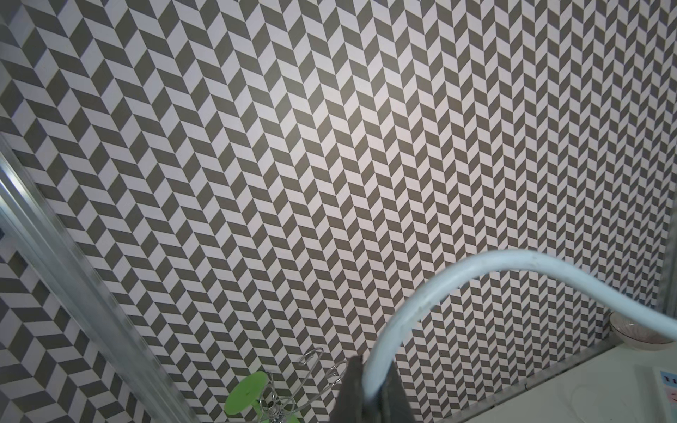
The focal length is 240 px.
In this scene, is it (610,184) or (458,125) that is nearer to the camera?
(458,125)

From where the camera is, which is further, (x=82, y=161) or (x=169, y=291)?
(x=169, y=291)

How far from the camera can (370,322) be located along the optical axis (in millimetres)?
467

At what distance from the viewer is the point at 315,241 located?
0.395m

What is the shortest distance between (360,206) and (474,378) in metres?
0.496

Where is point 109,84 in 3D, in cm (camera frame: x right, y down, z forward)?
(-29.4, -15.5, 28.5)

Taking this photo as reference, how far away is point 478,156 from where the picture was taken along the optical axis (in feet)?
1.349

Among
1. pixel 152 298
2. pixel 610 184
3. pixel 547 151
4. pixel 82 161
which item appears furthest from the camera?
pixel 610 184

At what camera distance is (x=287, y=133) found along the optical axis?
340 millimetres

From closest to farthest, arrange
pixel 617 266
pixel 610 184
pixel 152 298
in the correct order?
pixel 152 298 < pixel 610 184 < pixel 617 266

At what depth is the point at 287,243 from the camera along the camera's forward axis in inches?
15.17

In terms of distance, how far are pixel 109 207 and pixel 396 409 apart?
433mm

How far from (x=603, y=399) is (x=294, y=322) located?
712 millimetres

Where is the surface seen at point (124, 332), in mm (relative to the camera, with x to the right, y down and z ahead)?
(-334, 151, 345)

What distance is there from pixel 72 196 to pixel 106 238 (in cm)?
6.1

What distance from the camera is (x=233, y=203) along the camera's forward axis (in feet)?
1.151

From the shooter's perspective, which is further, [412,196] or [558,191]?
[558,191]

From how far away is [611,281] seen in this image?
57.6 centimetres

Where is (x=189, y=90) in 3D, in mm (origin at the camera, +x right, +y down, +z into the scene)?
(-210, -158, 303)

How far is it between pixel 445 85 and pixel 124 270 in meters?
0.542

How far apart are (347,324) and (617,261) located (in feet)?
2.142

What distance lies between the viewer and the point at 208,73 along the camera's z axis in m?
0.302

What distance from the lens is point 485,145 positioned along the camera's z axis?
1.337ft
